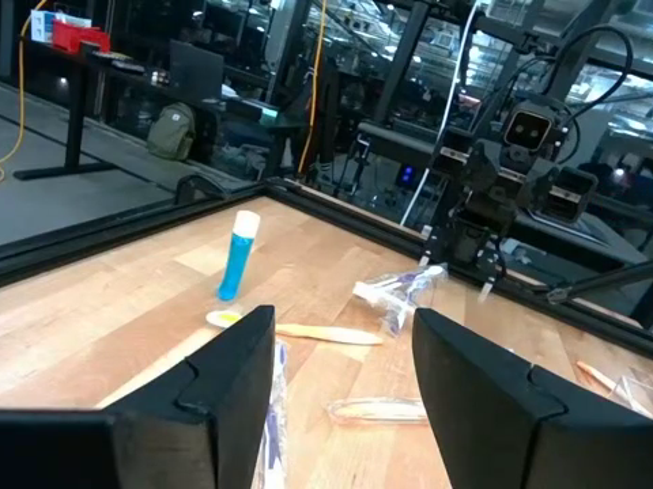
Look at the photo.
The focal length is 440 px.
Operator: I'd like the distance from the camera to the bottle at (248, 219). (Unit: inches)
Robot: 16.9
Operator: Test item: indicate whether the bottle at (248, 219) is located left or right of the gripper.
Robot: left
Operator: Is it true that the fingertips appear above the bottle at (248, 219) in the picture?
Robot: no
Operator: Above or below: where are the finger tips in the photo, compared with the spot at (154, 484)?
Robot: above
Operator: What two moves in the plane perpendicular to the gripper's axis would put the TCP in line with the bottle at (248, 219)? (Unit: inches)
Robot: left by 2.5 / down by 2.5
